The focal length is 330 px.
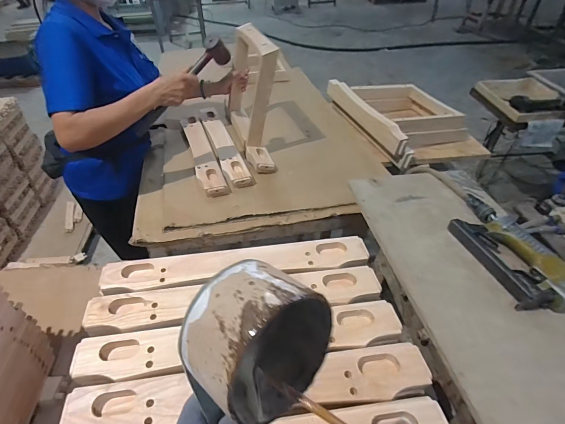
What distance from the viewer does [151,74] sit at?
1064 mm

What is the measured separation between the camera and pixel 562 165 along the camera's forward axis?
1.021 m

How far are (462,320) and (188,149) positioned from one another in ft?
2.997

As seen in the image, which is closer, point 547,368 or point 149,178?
point 547,368

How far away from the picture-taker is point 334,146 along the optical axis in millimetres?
1181

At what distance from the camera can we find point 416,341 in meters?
0.662

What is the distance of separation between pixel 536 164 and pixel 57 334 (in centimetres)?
273.3

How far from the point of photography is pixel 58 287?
0.816 m

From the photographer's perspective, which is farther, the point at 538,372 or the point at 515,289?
the point at 515,289

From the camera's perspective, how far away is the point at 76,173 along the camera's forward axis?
3.148 ft

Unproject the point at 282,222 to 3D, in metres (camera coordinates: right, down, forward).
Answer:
(-0.004, 0.028, 0.878)

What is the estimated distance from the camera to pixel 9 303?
53.1 cm

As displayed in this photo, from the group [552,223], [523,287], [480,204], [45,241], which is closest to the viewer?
[523,287]

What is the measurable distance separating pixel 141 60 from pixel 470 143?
118.8 centimetres

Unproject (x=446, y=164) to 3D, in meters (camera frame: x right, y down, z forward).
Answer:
(0.628, -0.184, 1.356)

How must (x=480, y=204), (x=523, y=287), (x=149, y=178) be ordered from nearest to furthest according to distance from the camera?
(x=523, y=287) → (x=480, y=204) → (x=149, y=178)

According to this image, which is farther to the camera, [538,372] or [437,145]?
[437,145]

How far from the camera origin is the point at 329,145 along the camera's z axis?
1.180 meters

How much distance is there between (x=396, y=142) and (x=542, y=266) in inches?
23.30

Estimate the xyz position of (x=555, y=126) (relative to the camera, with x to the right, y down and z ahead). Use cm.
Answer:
(130.9, -41.5, 174.7)

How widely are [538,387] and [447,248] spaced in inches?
9.22

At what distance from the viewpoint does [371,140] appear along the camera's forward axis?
3.926ft

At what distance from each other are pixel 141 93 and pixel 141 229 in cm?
34.1
